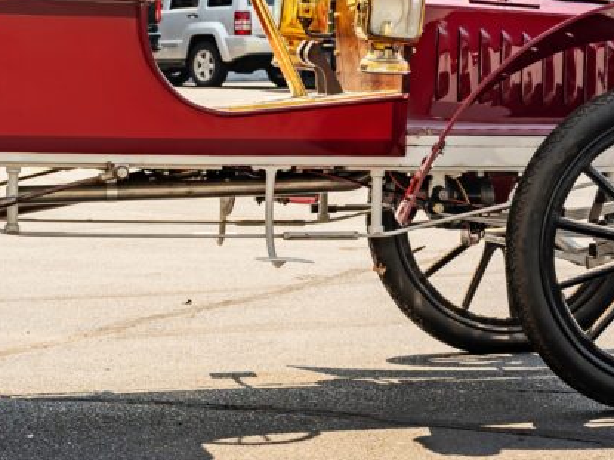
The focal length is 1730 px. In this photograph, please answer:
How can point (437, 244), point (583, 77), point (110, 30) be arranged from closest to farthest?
point (110, 30), point (583, 77), point (437, 244)

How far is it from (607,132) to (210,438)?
140cm

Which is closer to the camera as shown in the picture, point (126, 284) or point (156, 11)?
point (156, 11)

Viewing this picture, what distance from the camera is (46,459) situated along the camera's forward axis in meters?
4.50

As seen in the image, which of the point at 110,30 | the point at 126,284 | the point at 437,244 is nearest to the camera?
the point at 110,30

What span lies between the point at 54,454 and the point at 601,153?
1765 millimetres

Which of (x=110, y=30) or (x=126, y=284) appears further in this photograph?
(x=126, y=284)

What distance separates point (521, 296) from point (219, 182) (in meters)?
0.92

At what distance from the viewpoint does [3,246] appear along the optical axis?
9.28m

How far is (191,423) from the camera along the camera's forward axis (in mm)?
4939

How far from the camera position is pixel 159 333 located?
21.4 ft

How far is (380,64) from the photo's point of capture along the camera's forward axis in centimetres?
504

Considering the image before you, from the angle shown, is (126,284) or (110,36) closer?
(110,36)

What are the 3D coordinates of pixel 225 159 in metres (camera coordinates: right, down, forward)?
(-0.23, -0.20, 4.78)

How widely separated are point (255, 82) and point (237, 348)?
26.6 metres

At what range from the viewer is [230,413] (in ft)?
16.7

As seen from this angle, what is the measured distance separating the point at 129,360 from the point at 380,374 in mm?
893

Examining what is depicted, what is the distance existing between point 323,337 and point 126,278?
1832mm

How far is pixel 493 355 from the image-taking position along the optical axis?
609 centimetres

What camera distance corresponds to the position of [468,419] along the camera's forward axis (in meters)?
5.06

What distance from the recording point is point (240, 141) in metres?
4.79

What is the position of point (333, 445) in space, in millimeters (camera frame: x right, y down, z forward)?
(71, 582, 4712)

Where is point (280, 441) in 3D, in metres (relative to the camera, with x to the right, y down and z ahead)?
(-0.07, 0.58, 4.76)
